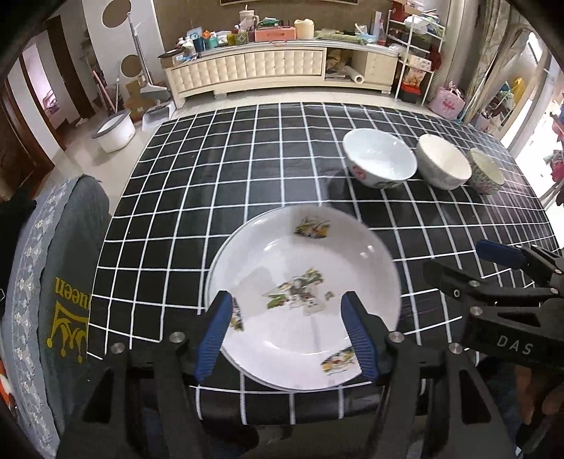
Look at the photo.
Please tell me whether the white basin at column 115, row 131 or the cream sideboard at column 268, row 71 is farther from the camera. The cream sideboard is more distant.
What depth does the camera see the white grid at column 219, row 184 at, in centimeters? Roughly 30.8 cm.
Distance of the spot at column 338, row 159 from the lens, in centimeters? It's roughly 33.0 cm from the lens.
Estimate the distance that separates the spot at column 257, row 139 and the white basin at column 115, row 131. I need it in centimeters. Around 133.4 cm.
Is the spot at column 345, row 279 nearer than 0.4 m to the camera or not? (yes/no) yes
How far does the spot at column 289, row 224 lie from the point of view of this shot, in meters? Estimated at 0.228 m.
